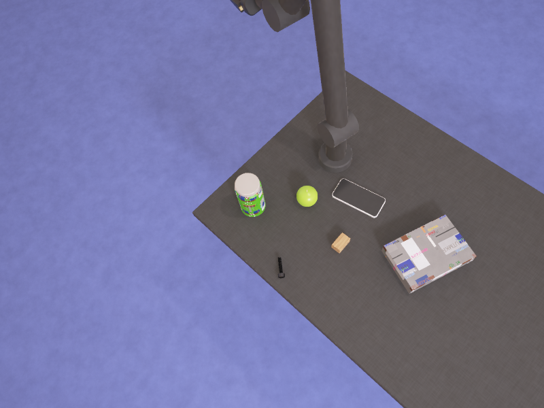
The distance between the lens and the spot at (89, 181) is 7.5 feet.
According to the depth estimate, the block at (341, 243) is 4.0 feet from the camera.
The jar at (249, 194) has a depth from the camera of 3.8 feet.
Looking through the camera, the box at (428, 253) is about 3.8 feet away.
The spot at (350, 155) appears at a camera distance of 4.3 feet.
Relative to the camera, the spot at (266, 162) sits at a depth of 4.5 feet.
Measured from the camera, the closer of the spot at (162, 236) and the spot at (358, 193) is the spot at (358, 193).
